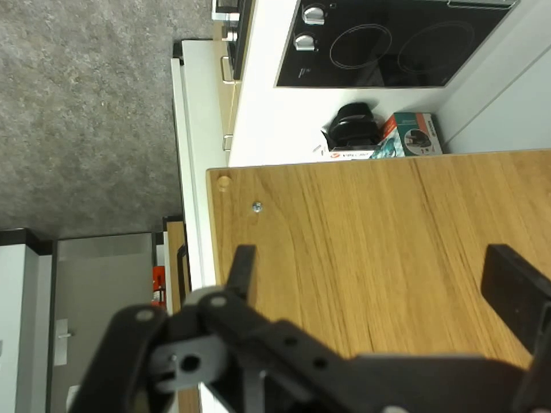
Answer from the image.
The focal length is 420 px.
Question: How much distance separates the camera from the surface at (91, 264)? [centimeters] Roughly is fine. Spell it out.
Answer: four hundred twenty-seven centimetres

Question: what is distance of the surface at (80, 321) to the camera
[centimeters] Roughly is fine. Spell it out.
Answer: three hundred ninety-nine centimetres

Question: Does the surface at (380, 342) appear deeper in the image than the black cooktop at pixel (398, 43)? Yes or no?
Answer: no

